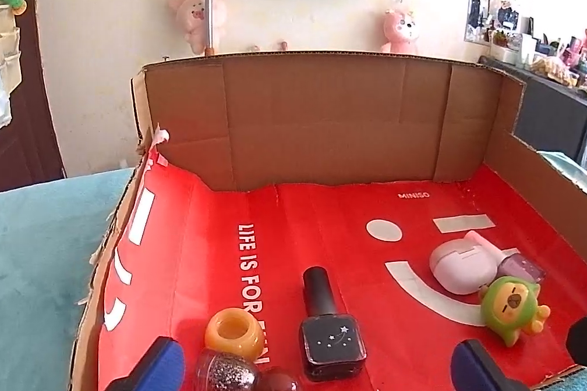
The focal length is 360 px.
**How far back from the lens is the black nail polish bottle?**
7.7in

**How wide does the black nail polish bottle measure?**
1.2in

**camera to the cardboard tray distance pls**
12.0in

